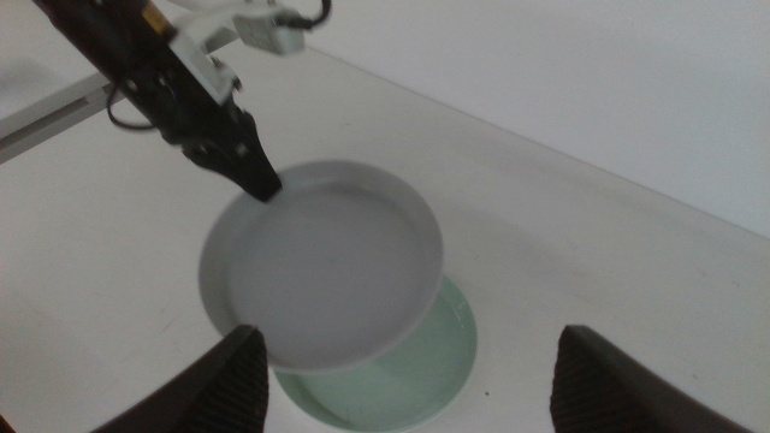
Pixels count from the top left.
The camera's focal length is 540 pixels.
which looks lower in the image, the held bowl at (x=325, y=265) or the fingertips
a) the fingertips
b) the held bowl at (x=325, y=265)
a) the fingertips

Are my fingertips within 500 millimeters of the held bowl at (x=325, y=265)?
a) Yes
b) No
a) Yes

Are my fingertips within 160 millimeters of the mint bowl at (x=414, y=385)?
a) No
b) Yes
a) No

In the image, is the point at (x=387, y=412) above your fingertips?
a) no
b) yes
a) no

